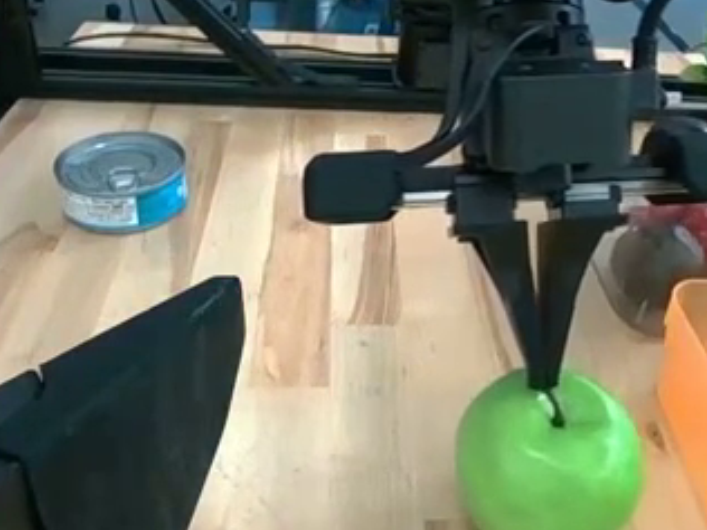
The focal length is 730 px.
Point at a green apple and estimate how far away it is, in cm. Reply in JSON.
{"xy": [549, 470], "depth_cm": 28.3}
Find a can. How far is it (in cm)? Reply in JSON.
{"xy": [119, 171], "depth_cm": 49.2}
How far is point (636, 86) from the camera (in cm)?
24.6
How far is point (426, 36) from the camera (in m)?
0.646
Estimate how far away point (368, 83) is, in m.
0.683
